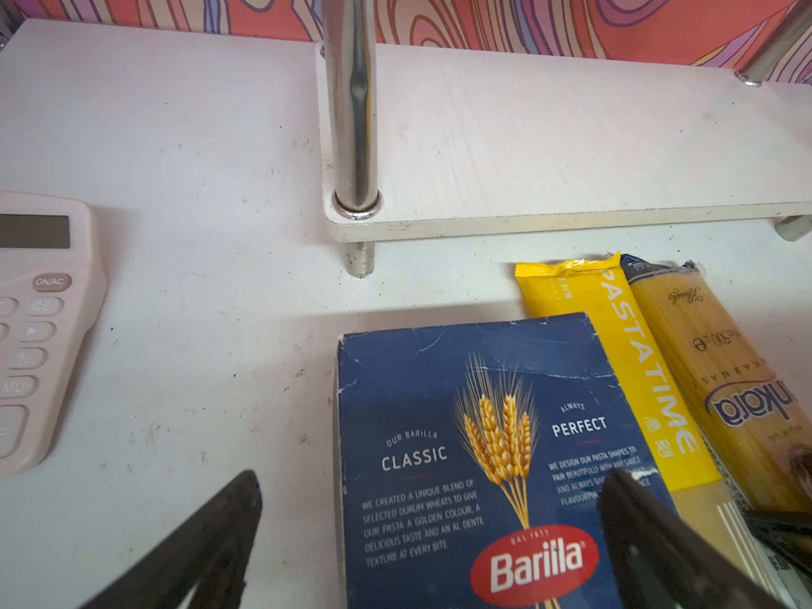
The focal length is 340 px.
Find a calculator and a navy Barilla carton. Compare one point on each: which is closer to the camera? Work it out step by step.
Calculator: pixel (27, 313), depth ≈ 19.0 cm
Navy Barilla carton: pixel (487, 426), depth ≈ 15.4 cm
Depths: 15.4 < 19.0
Closer: navy Barilla carton
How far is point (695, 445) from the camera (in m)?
0.206
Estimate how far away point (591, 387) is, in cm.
17.1
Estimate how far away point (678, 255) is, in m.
0.328
